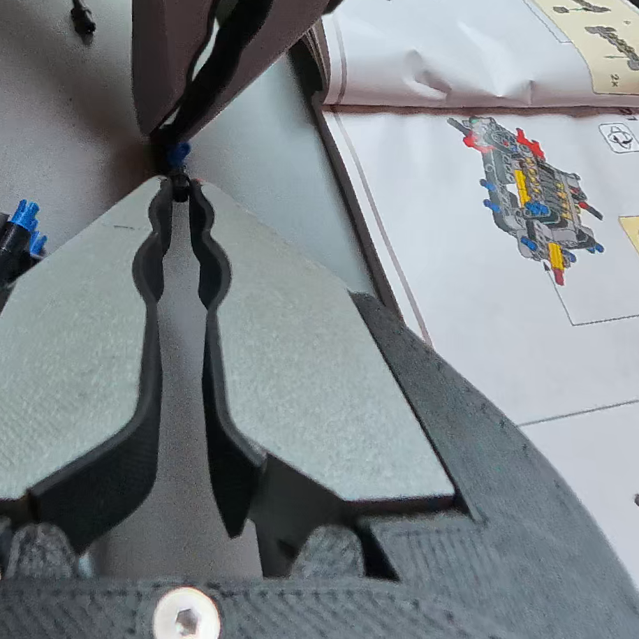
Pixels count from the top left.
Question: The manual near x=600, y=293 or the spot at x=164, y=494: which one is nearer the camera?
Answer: the spot at x=164, y=494

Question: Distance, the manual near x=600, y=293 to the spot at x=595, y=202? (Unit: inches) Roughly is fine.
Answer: 2 inches

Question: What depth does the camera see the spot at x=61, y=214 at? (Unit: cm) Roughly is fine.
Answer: 17 centimeters

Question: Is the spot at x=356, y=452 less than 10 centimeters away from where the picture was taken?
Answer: yes

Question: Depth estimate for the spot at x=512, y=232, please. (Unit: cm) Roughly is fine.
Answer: 24 centimeters

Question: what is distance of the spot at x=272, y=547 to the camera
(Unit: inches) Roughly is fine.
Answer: 6 inches

